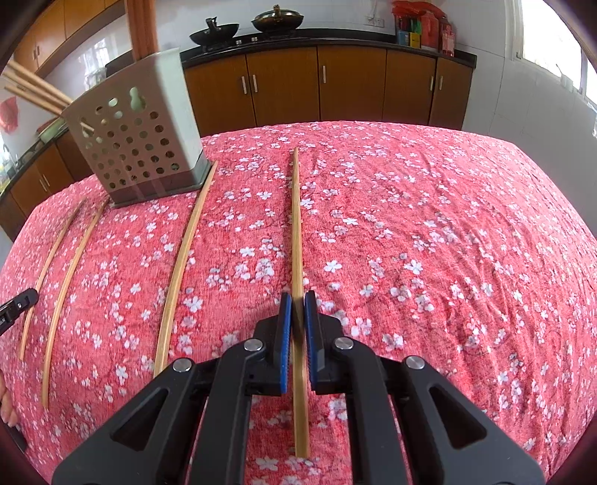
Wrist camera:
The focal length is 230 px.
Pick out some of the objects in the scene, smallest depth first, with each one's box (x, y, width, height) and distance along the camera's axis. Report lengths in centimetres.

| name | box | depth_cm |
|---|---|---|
| white perforated utensil holder | [62, 49, 148, 157] | 14.9 |
| brown wooden cabinet | [429, 58, 43, 72] | 99.7 |
| brown wooden cabinet | [185, 55, 71, 81] | 100.2 |
| brown wooden cabinet | [382, 50, 54, 75] | 103.0 |
| brown wooden cabinet | [246, 47, 73, 79] | 103.1 |
| brown wooden cabinet | [318, 46, 69, 75] | 104.5 |

